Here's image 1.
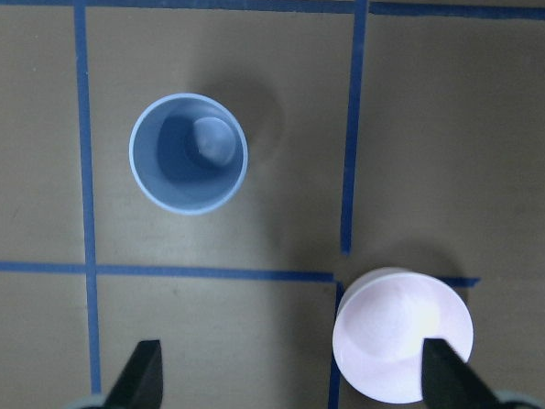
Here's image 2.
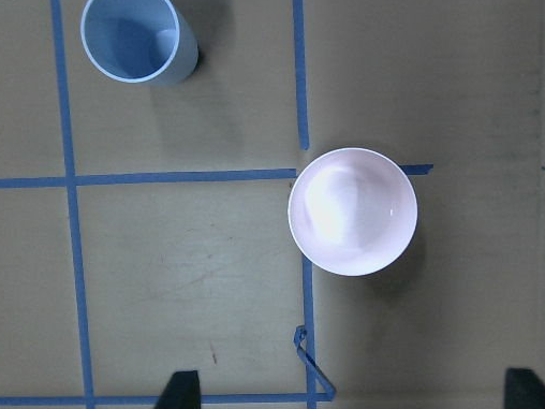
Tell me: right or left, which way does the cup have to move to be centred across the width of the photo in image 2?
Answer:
right
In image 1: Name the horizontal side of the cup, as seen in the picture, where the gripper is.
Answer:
left
